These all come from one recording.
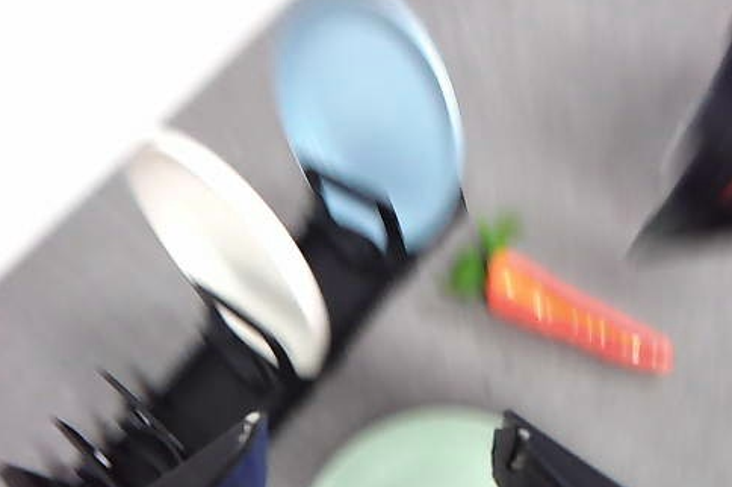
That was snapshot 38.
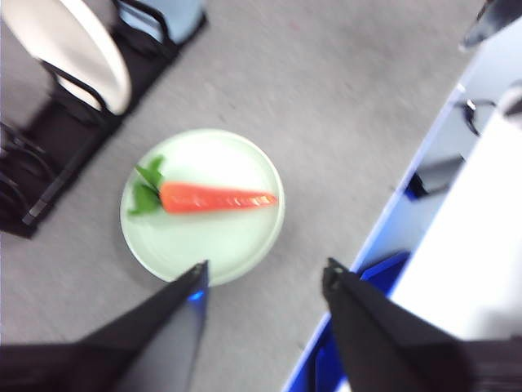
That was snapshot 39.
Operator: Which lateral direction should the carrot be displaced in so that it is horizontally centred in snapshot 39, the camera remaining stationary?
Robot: Right.
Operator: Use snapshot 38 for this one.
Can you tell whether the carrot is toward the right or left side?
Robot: Right.
